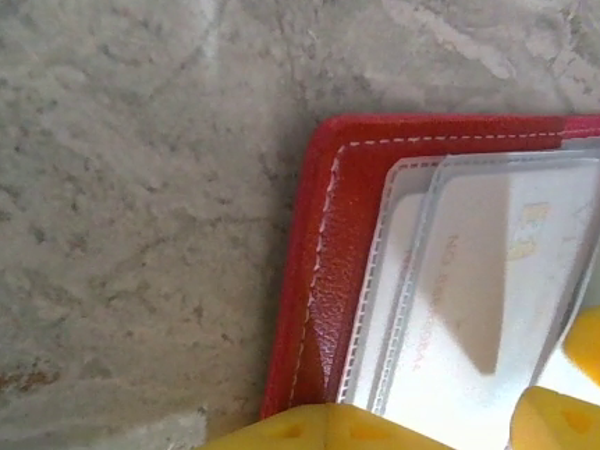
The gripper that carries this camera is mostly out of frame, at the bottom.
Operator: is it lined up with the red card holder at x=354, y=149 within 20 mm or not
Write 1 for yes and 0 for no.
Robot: 0
